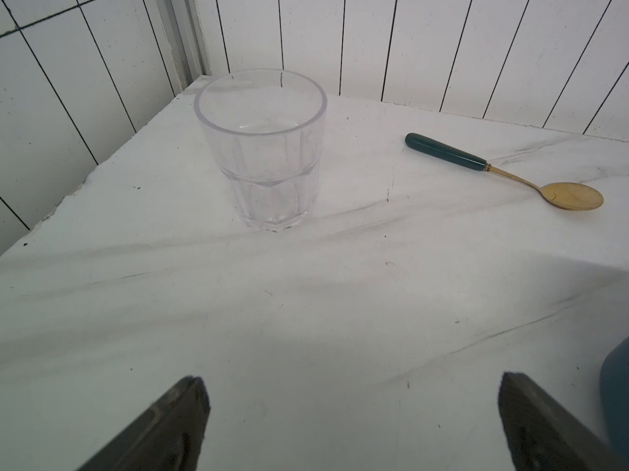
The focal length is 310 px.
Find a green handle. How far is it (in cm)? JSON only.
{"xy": [422, 143], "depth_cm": 32.8}
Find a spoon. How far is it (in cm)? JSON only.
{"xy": [571, 195], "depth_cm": 28.9}
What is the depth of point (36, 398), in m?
0.161
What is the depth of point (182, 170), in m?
0.288
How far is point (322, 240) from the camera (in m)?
0.243
